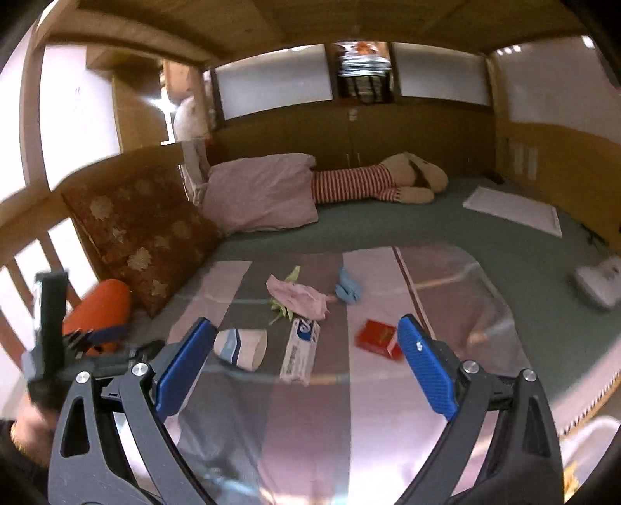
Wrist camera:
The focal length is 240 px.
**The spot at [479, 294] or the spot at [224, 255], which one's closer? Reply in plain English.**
Measured from the camera, the closer of the spot at [224, 255] and the spot at [479, 294] is the spot at [479, 294].

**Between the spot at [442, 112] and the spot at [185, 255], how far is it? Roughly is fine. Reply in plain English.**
Straight-line distance, the spot at [185, 255] to the spot at [442, 112]: 1.56m.

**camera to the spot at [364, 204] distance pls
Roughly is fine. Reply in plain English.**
Seen from the camera, the spot at [364, 204] lies at a depth of 1.04m.

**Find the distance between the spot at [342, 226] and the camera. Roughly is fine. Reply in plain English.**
Seen from the camera, the spot at [342, 226] lies at a depth of 0.86m.

